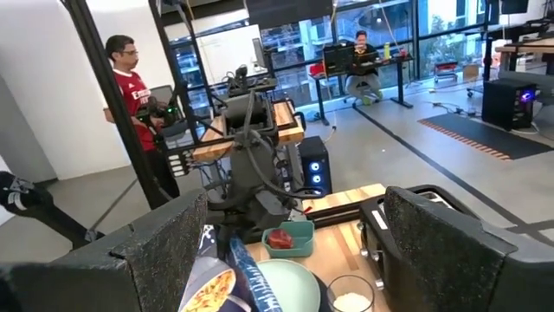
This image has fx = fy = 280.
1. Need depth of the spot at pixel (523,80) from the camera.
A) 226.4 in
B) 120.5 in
B
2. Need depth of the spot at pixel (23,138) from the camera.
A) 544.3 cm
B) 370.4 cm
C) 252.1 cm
B
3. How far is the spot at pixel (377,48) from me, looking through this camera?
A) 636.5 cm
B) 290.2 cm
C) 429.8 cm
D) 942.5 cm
C
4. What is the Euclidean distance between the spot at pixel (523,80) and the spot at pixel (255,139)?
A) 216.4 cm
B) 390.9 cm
B
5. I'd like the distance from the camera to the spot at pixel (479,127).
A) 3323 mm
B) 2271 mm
A
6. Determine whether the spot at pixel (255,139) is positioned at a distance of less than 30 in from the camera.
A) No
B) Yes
B
